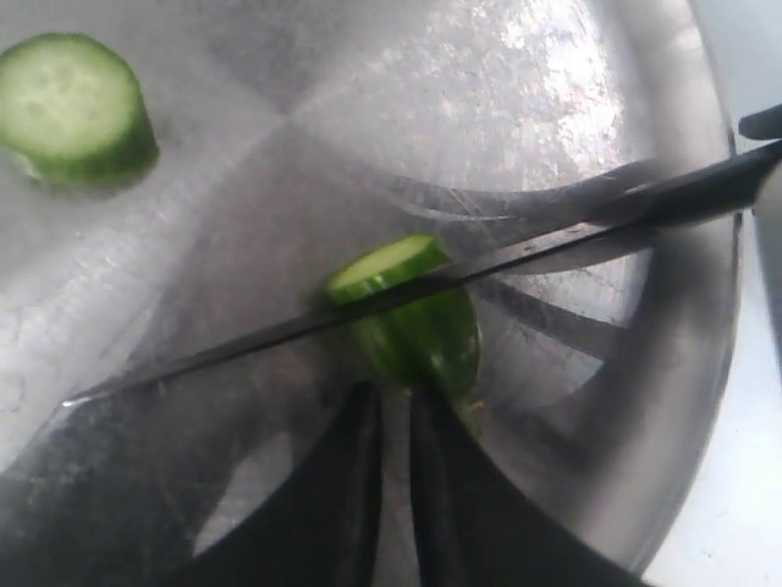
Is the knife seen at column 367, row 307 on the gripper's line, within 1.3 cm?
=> no
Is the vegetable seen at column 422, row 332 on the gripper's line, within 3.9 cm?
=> yes
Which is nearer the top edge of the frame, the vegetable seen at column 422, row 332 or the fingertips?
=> The vegetable seen at column 422, row 332 is closer to the top edge than the fingertips.
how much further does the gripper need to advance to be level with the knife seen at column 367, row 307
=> 0.007 m along the approach axis.
